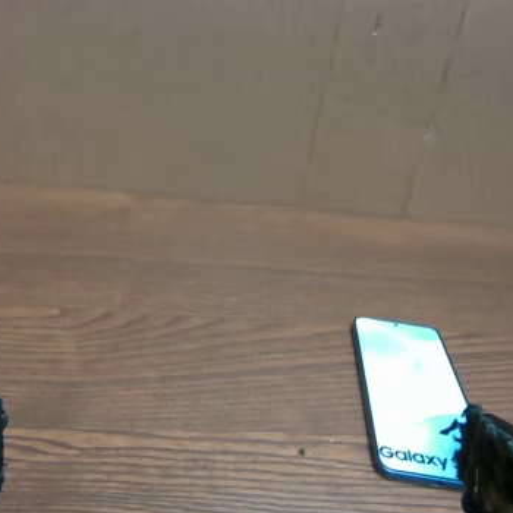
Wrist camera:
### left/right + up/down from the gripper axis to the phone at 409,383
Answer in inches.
right by 5.0 inches and down by 6.4 inches

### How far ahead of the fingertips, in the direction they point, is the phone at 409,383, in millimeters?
about 207 millimeters

